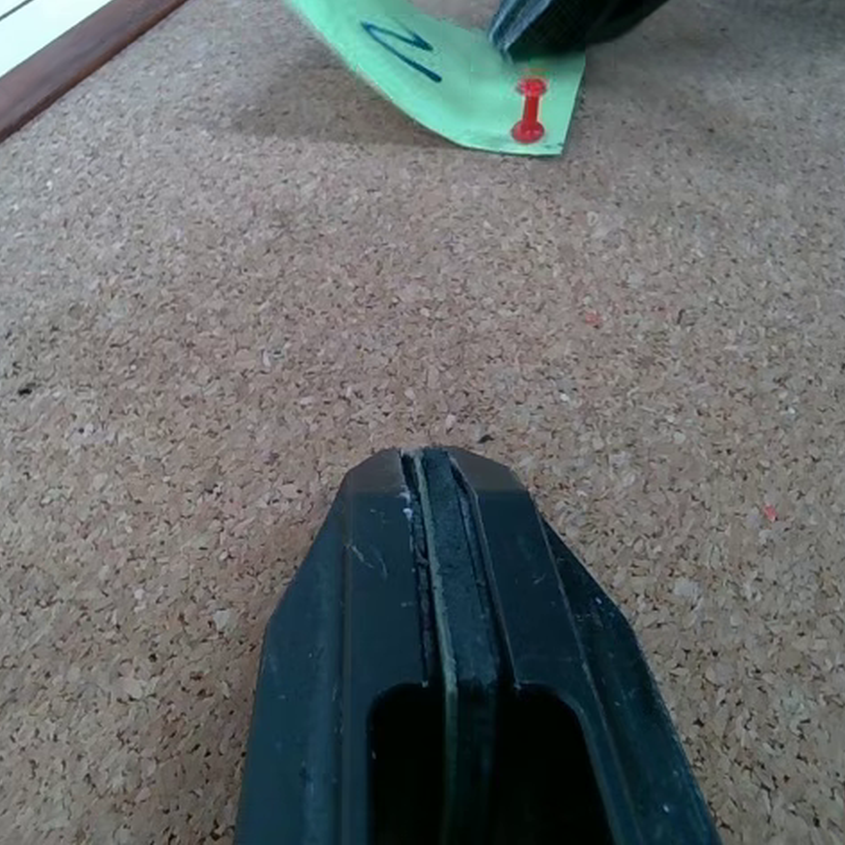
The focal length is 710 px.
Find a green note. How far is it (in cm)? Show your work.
Location: (441, 74)
Edges: (308, 24), (570, 116)
Apparent span = sqrt((570 - 308)^2 + (116 - 24)^2) = 278 px
True span ≈ 6.5 cm
Depth = focal length * true span / apparent span = 710 * 6.5 / 278 = 16.6 cm
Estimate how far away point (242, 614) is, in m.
0.096
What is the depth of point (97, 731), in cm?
8.8
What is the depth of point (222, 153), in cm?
16.2
